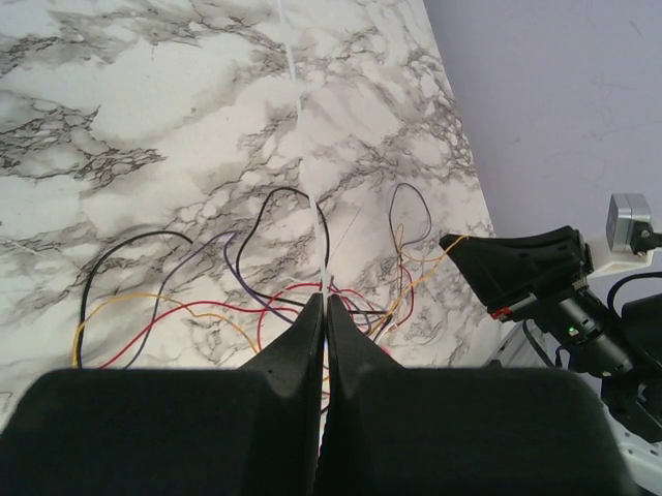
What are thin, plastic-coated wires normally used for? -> Carrying electricity or signals.
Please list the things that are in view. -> The view contains two black grippers, several coloured wires, a thin white strip, a marble-patterned surface and a plain pale wall or floor area.
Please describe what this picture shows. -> A black gripper is positioned over a marble-patterned surface strewn with coloured wires, while a second black robotic gripper at the right holds an orange or yellow wire.
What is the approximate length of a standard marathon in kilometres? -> About 42.2 kilometres.
which one is more distant pixel (388, 276) or pixel (26, 115) -> pixel (388, 276)
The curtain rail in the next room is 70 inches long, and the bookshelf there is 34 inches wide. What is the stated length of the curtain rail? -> 70 inches.
